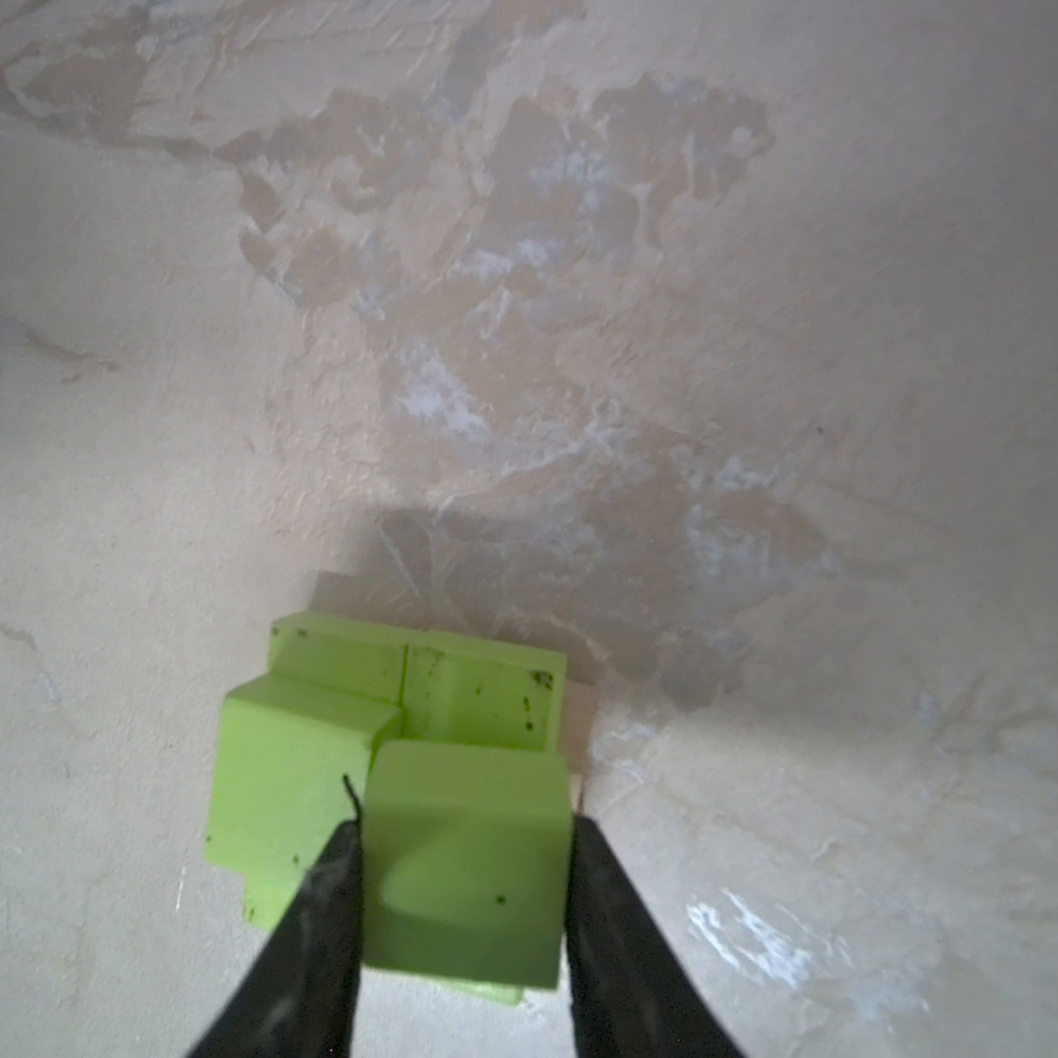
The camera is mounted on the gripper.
To fit around the small lime-green cube at 466,809, the fingers should spread 2.9 centimetres.
